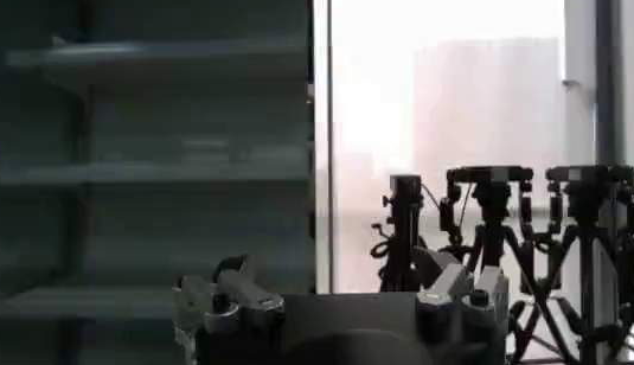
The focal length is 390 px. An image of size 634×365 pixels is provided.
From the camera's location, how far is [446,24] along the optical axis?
154.7cm

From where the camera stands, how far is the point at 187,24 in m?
1.483

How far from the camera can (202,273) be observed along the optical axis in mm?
1374

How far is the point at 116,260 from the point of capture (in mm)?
1447

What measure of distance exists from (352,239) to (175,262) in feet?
2.096

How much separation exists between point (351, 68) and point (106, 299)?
44.98 inches

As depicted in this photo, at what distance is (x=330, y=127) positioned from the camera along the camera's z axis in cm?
149.0

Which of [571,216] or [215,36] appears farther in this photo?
[215,36]

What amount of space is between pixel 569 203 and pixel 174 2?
1.527m

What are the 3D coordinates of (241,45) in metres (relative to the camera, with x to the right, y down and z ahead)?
(-0.208, -0.378, 1.084)

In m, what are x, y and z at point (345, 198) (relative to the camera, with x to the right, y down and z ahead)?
(0.105, 0.057, 1.425)

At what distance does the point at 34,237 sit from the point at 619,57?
219.4cm

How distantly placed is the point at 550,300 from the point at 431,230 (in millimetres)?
447

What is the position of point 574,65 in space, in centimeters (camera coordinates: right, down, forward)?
(102.9, -46.6, 152.0)

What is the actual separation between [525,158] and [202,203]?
126.3 cm

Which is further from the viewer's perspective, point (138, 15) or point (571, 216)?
point (138, 15)

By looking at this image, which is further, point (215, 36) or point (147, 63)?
point (215, 36)

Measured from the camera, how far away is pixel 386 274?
118.6cm

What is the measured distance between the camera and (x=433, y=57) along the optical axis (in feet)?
5.085

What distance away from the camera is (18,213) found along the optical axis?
1220 millimetres

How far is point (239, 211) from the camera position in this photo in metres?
1.402
